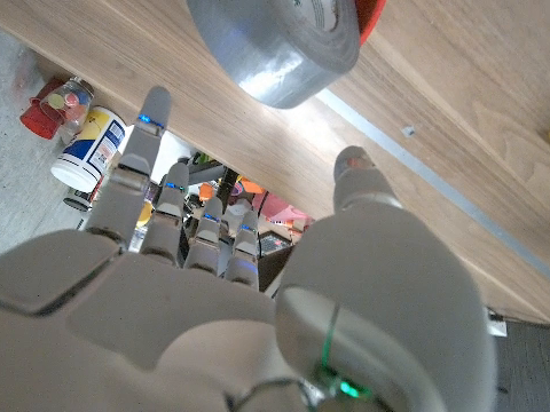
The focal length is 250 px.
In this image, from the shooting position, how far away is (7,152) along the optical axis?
0.634 meters

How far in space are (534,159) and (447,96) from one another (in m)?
0.150

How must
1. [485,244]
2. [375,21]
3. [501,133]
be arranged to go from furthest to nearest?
1. [485,244]
2. [501,133]
3. [375,21]

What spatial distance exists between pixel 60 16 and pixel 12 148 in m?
0.560

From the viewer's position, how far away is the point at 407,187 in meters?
0.453

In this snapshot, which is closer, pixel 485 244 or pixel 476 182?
pixel 476 182

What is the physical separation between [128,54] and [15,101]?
0.501m

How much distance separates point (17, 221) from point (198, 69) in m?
1.026

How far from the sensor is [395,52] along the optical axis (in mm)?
283

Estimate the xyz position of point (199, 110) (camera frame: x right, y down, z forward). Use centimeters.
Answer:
(-12.6, -14.6, 41.2)

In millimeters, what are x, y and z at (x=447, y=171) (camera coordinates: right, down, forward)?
(249, -47, 403)

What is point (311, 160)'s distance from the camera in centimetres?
45.2

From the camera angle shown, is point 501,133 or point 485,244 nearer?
point 501,133

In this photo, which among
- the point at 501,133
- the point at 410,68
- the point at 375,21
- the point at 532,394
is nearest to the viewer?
the point at 375,21

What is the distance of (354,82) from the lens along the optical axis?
0.320 m

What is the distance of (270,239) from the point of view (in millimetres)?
1138

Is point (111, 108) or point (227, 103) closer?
point (227, 103)

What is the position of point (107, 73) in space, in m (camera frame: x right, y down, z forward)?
(-0.276, -0.200, 0.392)

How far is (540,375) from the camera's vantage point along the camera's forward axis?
1.608 metres

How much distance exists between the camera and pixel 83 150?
62.1 centimetres

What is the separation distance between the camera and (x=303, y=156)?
0.450 m

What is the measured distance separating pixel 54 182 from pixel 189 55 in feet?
3.520

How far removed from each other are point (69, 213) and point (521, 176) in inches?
72.51
